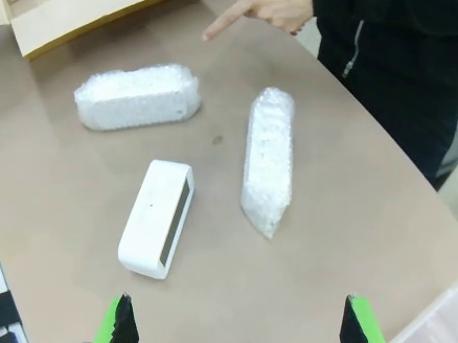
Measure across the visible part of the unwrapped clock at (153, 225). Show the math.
Physical span ≈ 13.8 cm
Edges: (138, 273), (175, 162)
Span in pixels = √((175 − 138)² + (273 − 162)²) = 117 px
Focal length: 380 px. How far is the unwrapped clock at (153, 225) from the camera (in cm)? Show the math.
Depth = focal length × physical span ÷ span in pixels = 380 × 13.8 ÷ 117 = 44.8 cm
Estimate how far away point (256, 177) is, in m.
0.435
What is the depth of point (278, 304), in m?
0.448
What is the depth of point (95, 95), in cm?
49.1
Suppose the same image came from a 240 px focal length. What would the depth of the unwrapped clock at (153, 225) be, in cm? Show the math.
Depth = focal length × physical span ÷ span in pixels = 240 × 13.8 ÷ 117 = 28.3 cm
